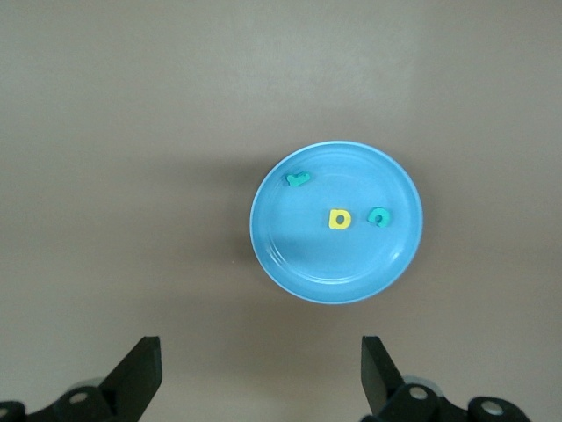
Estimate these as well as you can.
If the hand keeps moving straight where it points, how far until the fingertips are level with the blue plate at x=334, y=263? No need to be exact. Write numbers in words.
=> twenty-five centimetres
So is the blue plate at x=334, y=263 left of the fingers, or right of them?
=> right
